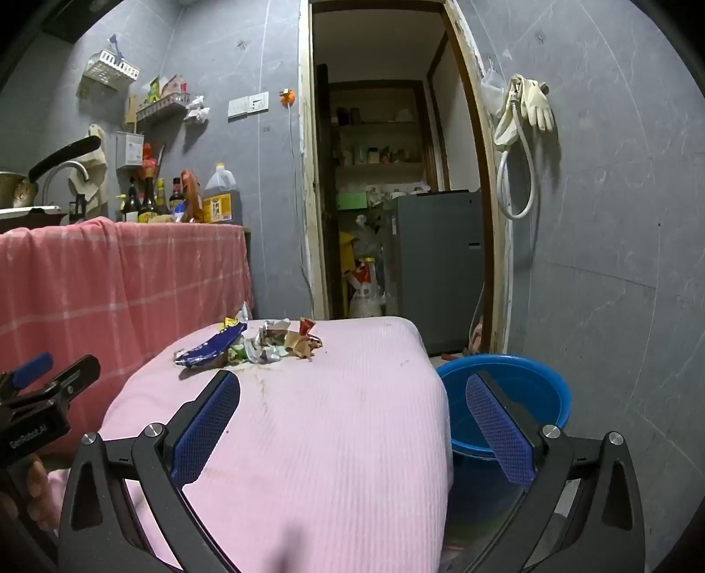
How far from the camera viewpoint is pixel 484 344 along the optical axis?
1.07 m

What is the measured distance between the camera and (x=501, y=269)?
0.93m

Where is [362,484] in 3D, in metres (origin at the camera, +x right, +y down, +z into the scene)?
(0.009, 0.142, 0.165)

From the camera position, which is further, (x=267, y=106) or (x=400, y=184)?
(x=400, y=184)

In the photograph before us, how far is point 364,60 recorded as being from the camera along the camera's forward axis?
1579 millimetres

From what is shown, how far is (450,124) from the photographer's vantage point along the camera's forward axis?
1558mm

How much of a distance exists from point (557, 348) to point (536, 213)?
0.49m

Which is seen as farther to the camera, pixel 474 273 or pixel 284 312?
pixel 474 273

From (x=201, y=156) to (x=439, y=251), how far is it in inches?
45.88

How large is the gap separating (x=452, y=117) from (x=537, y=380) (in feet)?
5.90

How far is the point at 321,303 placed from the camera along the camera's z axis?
3.197 feet

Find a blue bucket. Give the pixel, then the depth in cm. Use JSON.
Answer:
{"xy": [529, 388], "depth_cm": 41.5}

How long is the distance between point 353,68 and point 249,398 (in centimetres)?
246.9

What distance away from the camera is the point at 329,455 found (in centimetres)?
19.2

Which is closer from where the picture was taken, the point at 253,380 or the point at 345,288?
the point at 253,380

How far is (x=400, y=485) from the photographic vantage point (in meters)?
0.16

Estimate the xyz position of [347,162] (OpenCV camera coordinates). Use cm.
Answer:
(-1.9, -108.1, 205.7)

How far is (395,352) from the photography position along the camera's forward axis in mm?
369
